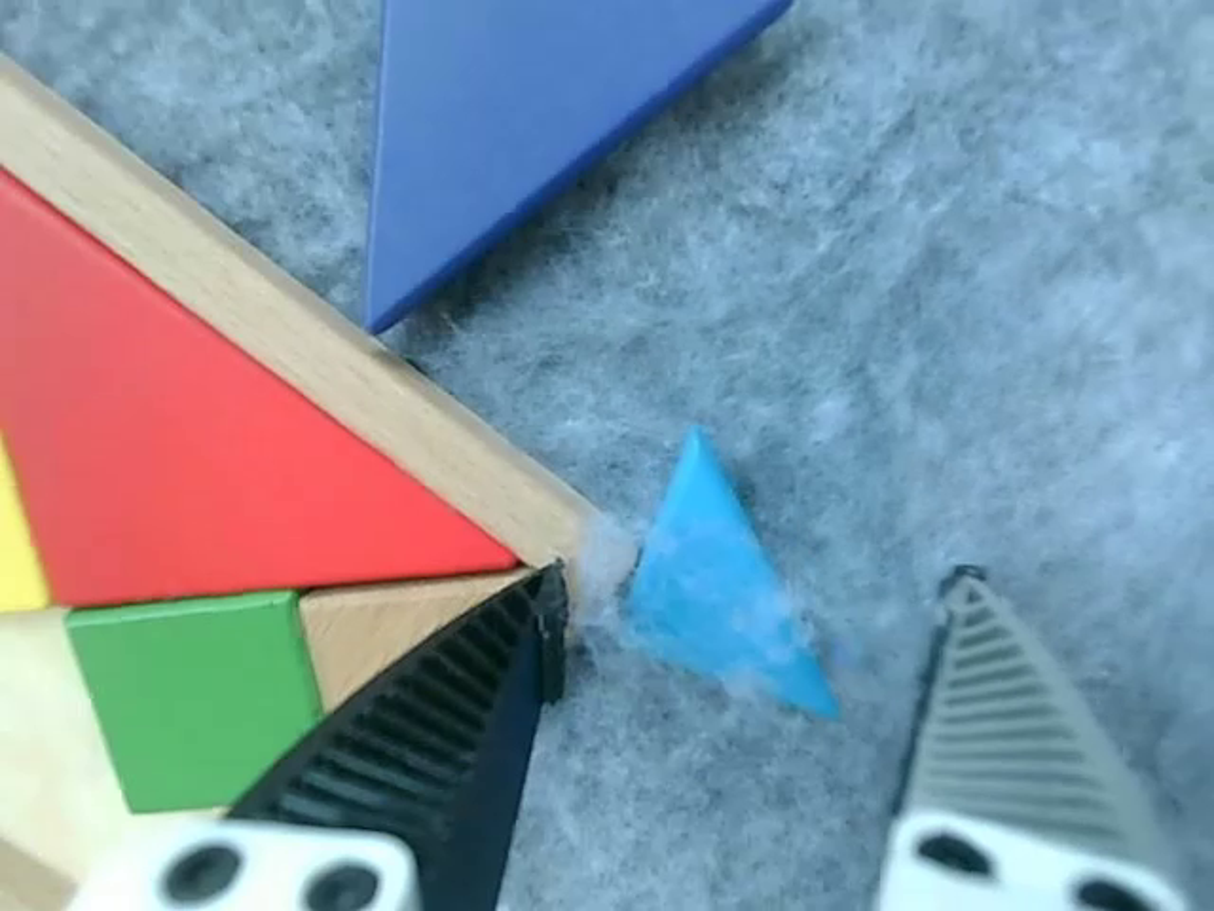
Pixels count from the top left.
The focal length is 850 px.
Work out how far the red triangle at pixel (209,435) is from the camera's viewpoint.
11.6 centimeters from the camera.
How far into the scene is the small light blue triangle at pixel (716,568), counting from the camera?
11.8 centimeters, roughly.
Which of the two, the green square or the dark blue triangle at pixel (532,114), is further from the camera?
The green square is further.
